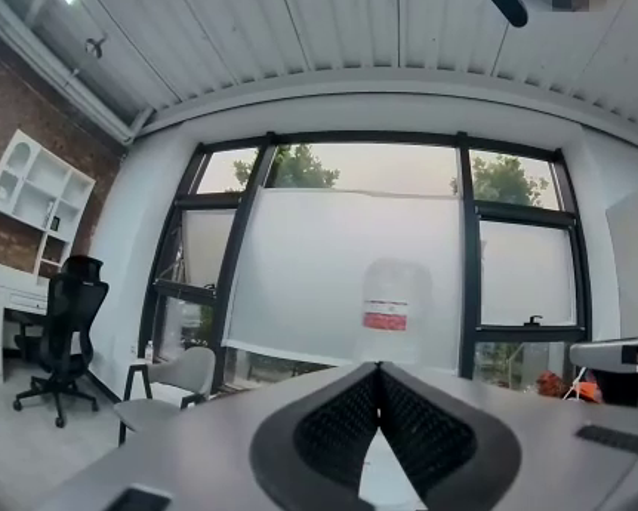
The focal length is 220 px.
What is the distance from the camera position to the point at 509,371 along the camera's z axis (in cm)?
105.6

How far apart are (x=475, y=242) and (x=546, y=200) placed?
2.797 feet

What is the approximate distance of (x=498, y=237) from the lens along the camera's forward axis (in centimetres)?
117.6

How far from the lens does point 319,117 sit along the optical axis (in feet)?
5.64

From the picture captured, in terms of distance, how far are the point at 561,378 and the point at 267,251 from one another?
2.42 meters

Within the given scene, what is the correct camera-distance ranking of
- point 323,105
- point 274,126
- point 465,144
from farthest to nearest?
point 274,126, point 323,105, point 465,144

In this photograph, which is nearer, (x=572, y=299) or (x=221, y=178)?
(x=572, y=299)

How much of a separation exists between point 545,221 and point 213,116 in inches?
116.05

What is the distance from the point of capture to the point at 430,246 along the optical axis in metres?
1.34

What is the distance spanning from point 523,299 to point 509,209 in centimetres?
63.4

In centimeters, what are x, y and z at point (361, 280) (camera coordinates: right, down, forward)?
(27.5, 16.5, 142.8)

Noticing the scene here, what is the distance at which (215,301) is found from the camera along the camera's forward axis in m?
1.65

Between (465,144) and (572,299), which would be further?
(465,144)

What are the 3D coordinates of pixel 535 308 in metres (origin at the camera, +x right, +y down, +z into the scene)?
(1.350, 0.357, 0.981)

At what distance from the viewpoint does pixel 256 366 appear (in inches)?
63.02

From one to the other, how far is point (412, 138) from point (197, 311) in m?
2.35

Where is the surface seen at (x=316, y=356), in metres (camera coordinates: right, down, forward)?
(-0.038, 0.651, 1.398)

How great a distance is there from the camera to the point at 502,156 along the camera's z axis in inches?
53.28

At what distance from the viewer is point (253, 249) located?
5.783ft

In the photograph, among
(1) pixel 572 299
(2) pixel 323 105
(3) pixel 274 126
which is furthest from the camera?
(3) pixel 274 126

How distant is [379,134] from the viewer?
1675 mm

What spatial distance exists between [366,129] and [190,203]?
1.73 m

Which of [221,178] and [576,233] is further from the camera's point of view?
[221,178]
